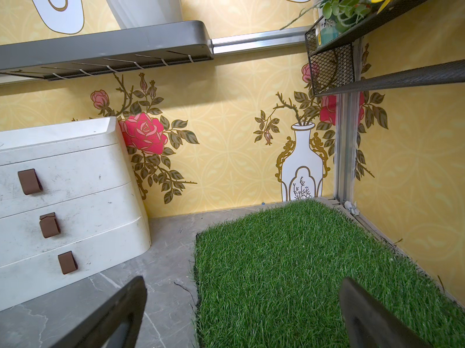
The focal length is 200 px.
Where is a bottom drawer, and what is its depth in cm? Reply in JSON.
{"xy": [15, 283], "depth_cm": 34.3}
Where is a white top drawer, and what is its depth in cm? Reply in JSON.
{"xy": [80, 173], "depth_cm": 36.2}
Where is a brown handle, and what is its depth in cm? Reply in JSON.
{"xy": [30, 184], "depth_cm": 32.5}
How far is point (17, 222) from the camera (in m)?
0.328
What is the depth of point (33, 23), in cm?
44.4
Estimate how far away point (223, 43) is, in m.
0.460
